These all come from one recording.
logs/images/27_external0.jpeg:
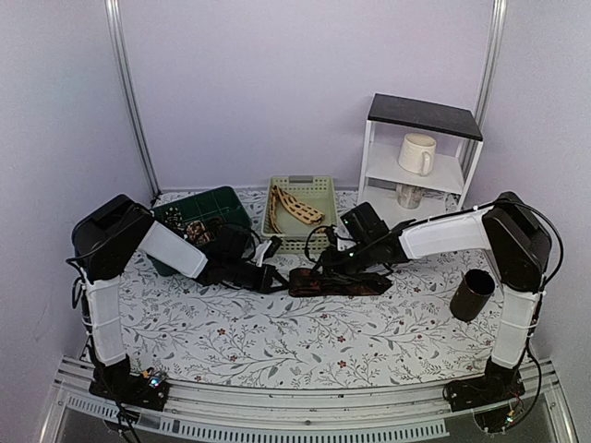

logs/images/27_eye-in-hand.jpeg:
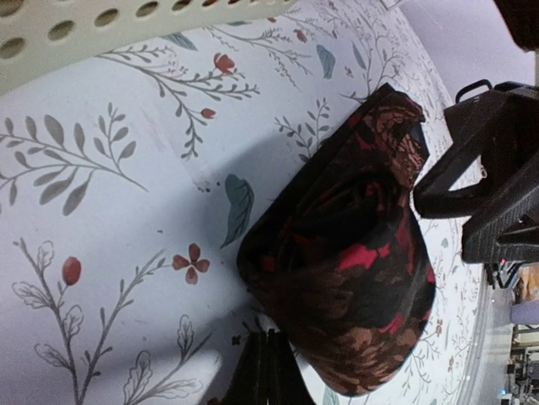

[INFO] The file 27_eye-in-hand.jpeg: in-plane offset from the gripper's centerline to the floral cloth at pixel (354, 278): right 0.9 inches, then up 1.5 inches
